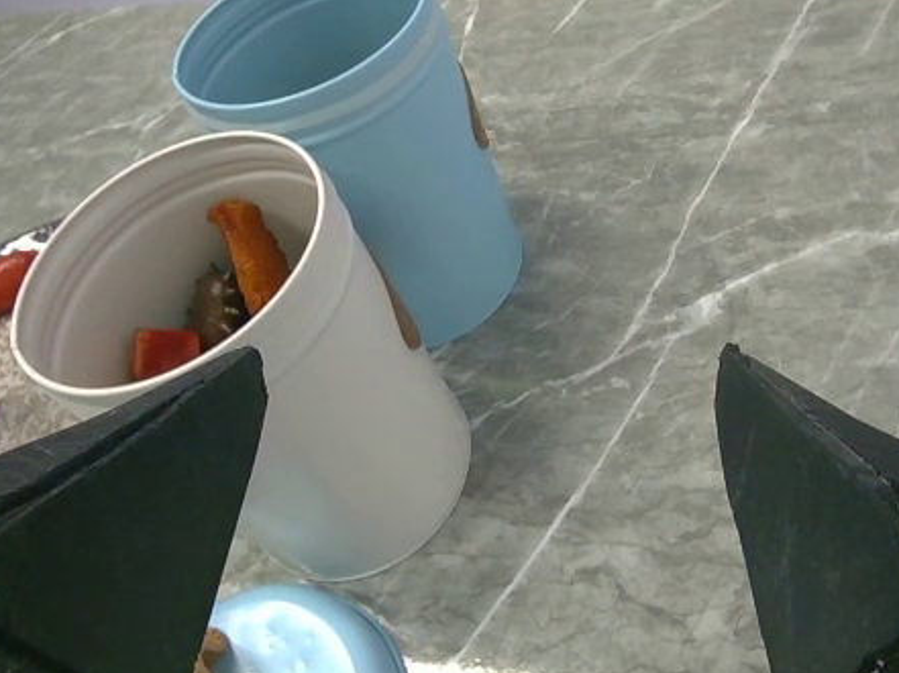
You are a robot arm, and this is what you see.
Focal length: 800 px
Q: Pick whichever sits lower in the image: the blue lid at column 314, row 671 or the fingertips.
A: the blue lid at column 314, row 671
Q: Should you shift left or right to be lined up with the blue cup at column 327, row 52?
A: left
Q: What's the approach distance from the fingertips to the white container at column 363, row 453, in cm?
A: 5 cm
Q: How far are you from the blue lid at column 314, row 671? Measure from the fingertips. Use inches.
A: 8 in
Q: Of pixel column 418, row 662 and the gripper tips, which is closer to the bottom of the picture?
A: pixel column 418, row 662
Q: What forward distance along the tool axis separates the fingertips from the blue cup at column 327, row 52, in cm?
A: 24 cm
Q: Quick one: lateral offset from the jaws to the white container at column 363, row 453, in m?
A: 0.05 m to the left
